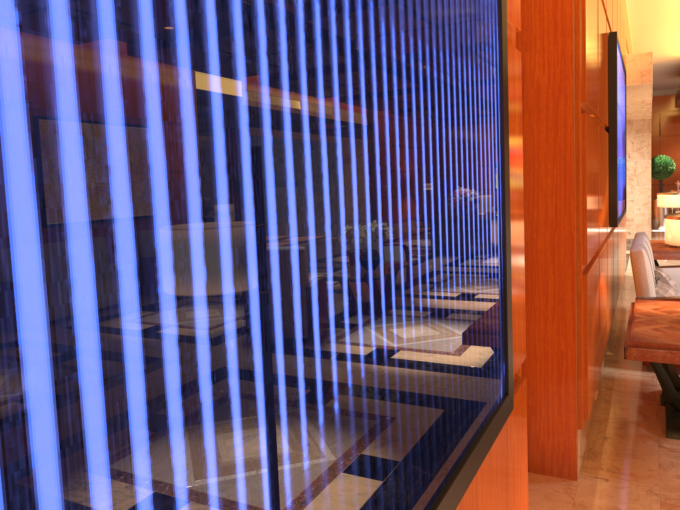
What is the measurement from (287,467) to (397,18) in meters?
0.42

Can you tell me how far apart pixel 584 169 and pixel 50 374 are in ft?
9.80

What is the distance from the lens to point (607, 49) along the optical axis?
14.1ft

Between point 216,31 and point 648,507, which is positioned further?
point 648,507

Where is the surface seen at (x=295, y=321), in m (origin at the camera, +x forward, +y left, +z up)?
(0.42, 0.03, -0.06)

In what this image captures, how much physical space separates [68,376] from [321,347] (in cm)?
22

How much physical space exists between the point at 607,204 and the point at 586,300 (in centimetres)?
171

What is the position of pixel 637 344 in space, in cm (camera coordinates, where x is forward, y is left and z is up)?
(326, -165, -63)

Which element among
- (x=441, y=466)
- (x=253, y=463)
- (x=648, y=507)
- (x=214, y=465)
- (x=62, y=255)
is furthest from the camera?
(x=648, y=507)

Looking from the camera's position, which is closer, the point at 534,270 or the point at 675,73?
the point at 534,270

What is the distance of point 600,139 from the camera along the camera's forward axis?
146 inches

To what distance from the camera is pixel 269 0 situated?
39 cm

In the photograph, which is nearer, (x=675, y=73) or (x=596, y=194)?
(x=596, y=194)

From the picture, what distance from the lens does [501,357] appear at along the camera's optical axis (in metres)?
0.99

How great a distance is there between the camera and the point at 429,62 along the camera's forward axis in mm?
670

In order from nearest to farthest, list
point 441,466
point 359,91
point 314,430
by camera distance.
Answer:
1. point 314,430
2. point 359,91
3. point 441,466

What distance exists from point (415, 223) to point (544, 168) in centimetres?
248

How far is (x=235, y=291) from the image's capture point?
1.17 ft

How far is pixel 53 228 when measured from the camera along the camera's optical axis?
0.81 feet

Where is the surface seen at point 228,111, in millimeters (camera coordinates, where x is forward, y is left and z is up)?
(350, 66, 71)

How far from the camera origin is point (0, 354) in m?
0.23

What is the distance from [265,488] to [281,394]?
6cm

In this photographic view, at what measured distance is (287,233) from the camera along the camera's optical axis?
16.0 inches
